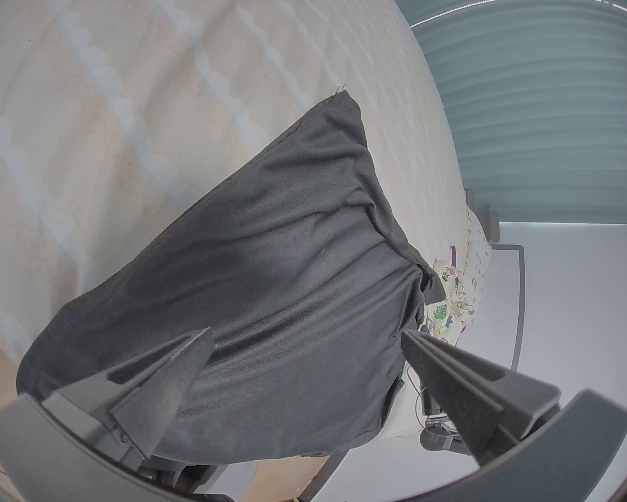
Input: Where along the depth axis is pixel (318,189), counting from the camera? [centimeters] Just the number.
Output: 18.5
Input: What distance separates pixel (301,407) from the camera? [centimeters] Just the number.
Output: 19.7
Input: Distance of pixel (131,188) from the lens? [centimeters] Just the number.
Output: 8.9
